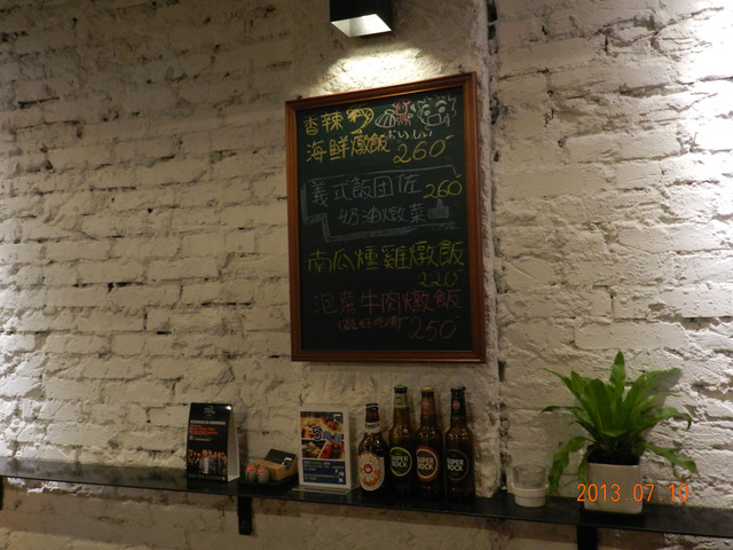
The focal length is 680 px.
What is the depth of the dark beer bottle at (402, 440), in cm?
148.7
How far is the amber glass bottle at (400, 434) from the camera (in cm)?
148.7
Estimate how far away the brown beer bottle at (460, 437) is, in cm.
143.5
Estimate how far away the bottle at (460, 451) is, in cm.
143.5
